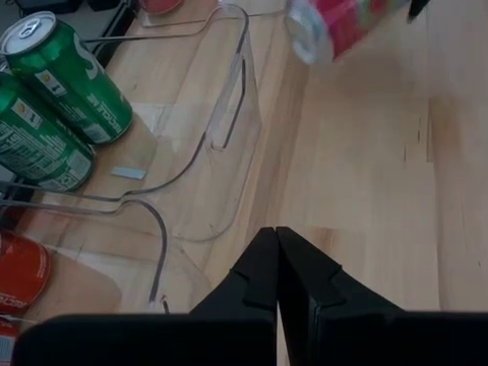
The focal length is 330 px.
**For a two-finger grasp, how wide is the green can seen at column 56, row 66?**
approximately 0.057 metres

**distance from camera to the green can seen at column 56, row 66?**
approximately 0.275 metres

